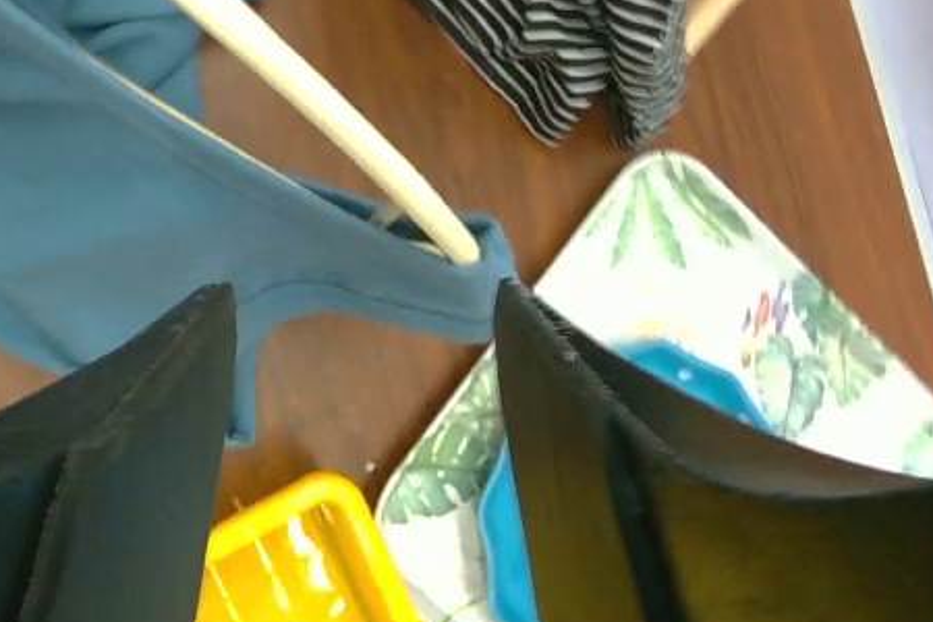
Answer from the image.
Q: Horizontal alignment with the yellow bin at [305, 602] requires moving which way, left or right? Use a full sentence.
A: The yellow bin at [305, 602] is positioned to the gripper's left.
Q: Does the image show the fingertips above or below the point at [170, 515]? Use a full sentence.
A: The fingertips appear above the point at [170, 515] in the image.
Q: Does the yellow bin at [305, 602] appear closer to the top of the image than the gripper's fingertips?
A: No.
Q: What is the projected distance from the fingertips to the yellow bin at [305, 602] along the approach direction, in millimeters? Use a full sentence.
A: Along the tool axis, the yellow bin at [305, 602] sits beyond the tool tip by 25 millimeters.
